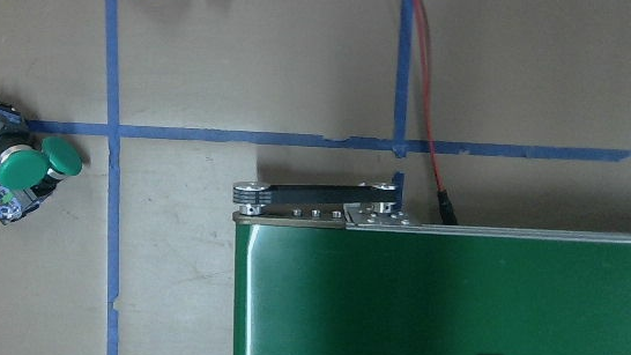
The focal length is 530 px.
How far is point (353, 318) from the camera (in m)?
0.391
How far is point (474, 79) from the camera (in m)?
0.434
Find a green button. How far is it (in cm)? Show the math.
Location: (65, 158)
Edges: (51, 137), (74, 174)
Apparent span = √((74 − 51)² + (174 − 137)²) = 44 px
Actual span ≈ 3.6 cm
Depth = focal length × actual span ÷ apparent span = 530 × 3.6 ÷ 44 = 43.4 cm
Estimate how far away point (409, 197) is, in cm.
45.0
